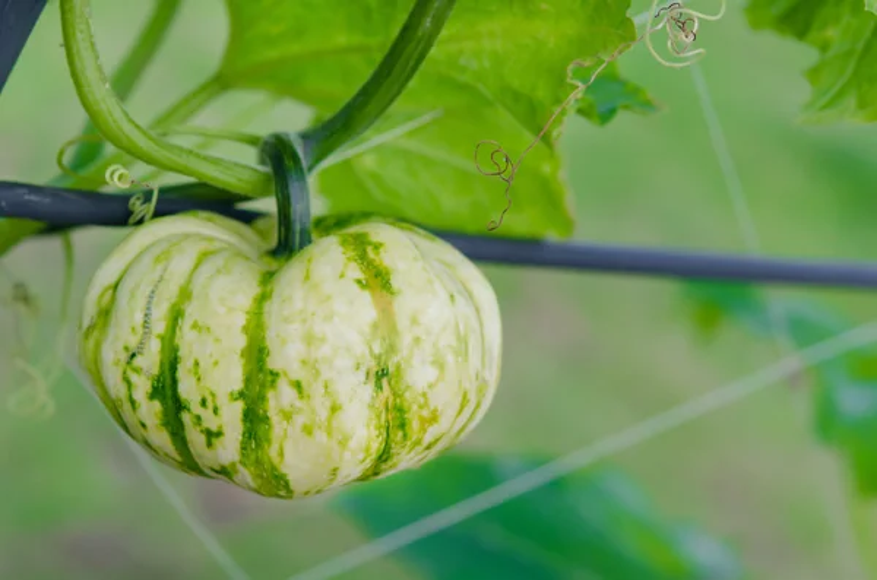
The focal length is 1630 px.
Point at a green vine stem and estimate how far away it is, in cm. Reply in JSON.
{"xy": [288, 192], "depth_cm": 40.3}
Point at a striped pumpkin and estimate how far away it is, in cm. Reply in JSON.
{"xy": [290, 349], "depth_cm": 37.9}
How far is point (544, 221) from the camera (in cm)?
53.3
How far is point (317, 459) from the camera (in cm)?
38.1
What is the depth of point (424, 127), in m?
0.516
